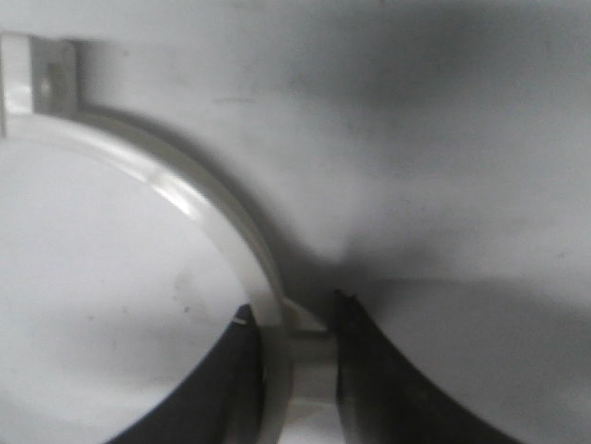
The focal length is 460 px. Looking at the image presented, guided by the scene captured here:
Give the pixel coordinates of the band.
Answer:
(221, 224)

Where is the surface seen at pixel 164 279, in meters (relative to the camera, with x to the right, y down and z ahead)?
(-0.036, 0.016, 0.126)

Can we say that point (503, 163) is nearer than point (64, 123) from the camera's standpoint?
No

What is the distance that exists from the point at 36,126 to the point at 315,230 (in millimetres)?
67

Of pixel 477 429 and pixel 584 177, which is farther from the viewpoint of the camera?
pixel 584 177

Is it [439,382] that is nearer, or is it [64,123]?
[64,123]

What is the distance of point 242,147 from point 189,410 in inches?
2.55

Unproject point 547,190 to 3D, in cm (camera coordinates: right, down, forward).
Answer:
(6.2, -0.8, 11.5)

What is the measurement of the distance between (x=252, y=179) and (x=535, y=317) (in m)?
0.083

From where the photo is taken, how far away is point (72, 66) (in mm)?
107

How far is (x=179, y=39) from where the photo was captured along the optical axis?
10.8cm

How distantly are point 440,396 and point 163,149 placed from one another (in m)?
0.077

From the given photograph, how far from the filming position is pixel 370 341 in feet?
0.300

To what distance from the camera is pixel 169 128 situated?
115 mm

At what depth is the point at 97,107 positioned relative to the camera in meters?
0.114

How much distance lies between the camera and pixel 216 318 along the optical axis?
12.9 cm

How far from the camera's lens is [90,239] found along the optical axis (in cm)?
12.4

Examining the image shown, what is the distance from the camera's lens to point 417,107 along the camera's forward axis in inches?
4.37
